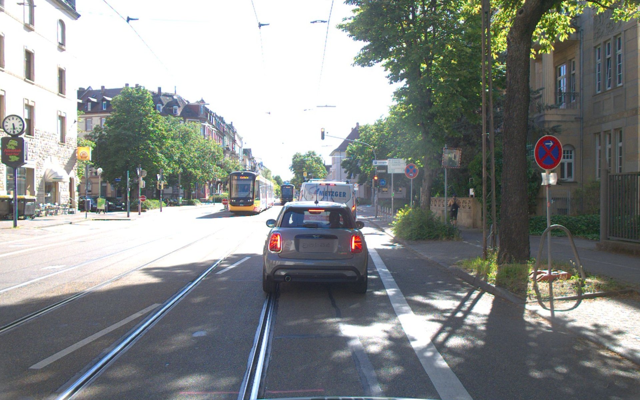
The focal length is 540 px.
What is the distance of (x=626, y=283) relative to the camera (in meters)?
9.19

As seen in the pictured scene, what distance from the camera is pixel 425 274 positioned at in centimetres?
1144

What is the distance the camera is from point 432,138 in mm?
20520

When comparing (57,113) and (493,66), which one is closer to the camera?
(493,66)

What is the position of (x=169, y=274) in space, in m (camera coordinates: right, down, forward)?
(-3.09, 1.46, 10.68)

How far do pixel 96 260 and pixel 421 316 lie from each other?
897 cm

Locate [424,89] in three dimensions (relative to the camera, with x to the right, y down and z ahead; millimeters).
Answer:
(3741, -3849, 20215)

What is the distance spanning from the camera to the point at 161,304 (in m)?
7.72

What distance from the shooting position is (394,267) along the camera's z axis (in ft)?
40.1

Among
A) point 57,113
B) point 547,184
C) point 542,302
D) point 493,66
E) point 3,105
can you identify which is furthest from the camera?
point 57,113

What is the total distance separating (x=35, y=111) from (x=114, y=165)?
965 inches

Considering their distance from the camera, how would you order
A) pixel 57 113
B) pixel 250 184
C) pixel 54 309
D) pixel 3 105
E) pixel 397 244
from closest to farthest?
pixel 54 309 < pixel 397 244 < pixel 3 105 < pixel 57 113 < pixel 250 184

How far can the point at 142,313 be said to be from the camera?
280 inches

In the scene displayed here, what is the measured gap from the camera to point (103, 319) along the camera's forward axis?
266 inches

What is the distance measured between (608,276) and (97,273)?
9.81 meters

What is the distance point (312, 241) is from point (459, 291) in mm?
2926

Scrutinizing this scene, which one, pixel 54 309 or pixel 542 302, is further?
pixel 542 302

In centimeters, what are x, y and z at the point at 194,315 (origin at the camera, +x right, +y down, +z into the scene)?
(-169, 147, 696)

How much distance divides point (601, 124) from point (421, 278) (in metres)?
19.1

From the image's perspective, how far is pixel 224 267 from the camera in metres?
11.8

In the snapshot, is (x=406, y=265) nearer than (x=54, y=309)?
No

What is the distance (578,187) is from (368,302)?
19.2 m

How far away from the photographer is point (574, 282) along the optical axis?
930cm
